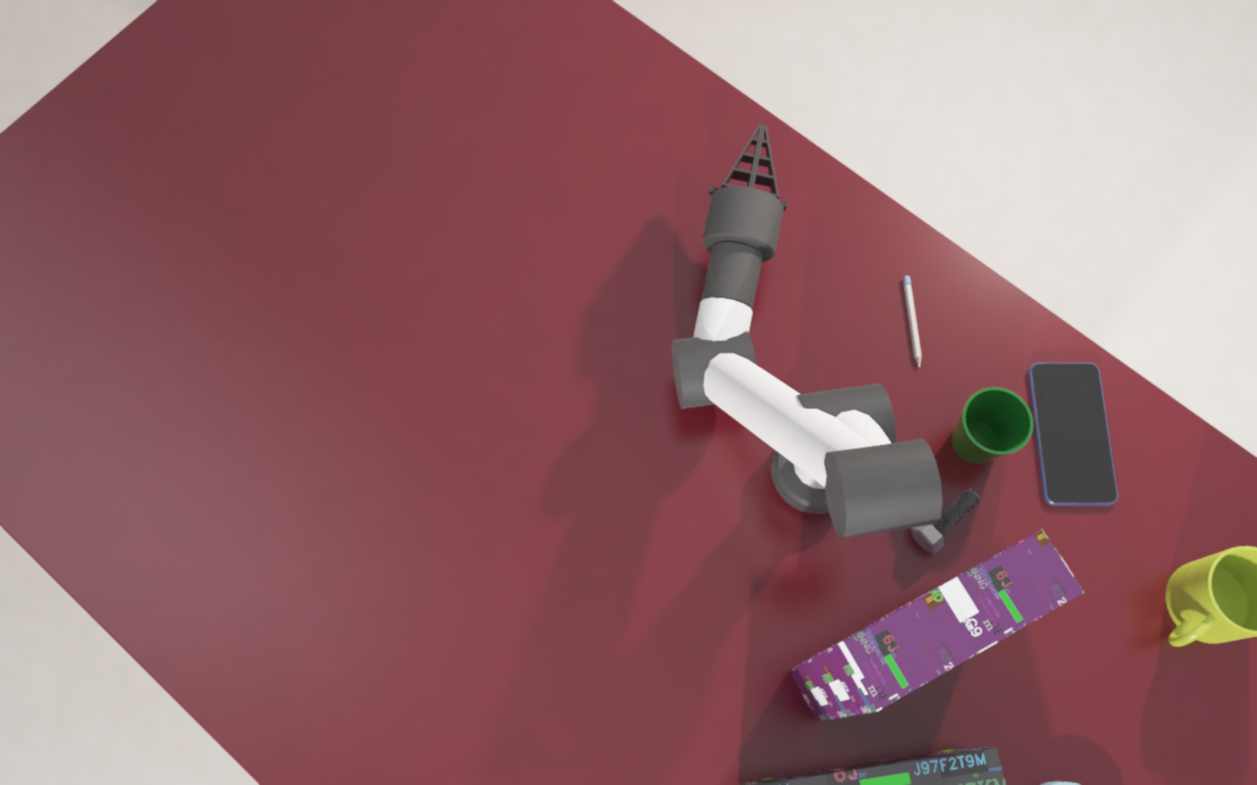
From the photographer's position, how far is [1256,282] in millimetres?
2051

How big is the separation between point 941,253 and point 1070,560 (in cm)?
37.1

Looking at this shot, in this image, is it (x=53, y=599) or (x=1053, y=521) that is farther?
(x=53, y=599)

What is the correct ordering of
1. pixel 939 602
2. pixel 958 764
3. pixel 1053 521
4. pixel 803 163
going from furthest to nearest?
1. pixel 803 163
2. pixel 1053 521
3. pixel 958 764
4. pixel 939 602

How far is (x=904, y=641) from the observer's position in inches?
32.96

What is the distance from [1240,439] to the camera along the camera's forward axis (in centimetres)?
195.4

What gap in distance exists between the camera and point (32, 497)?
1168 millimetres

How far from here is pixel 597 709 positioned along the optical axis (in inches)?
43.08

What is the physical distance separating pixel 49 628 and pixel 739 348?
1418mm

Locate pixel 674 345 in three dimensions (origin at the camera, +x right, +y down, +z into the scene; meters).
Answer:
(0.048, -0.049, 1.125)

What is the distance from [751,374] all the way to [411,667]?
1.504 feet

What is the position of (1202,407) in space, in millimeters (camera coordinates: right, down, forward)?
(1048, 28, 1973)

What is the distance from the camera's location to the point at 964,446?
1.135 m

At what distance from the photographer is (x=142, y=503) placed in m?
1.165

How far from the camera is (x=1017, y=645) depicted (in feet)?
3.646

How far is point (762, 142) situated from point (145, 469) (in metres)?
0.763

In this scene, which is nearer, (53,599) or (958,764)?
(958,764)
